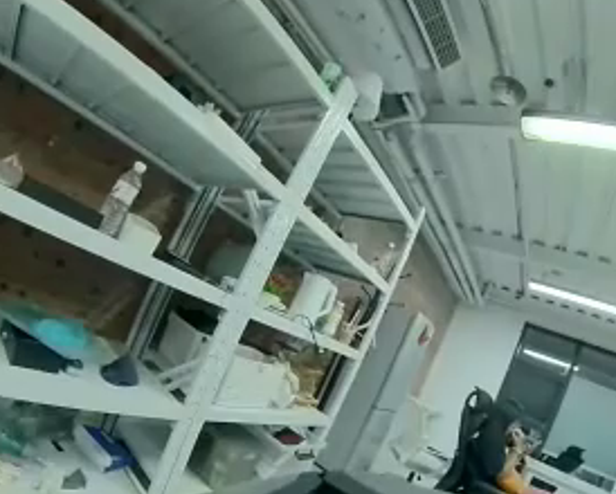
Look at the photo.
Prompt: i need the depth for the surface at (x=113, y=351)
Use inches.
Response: 48.3 in.

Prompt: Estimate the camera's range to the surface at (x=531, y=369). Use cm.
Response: 420.1 cm.

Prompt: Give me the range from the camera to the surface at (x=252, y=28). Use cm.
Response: 104.4 cm.

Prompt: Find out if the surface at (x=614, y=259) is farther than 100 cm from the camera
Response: Yes.

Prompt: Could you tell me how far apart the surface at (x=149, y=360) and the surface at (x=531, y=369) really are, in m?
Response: 5.034 m.

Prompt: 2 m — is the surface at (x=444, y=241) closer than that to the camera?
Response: No.

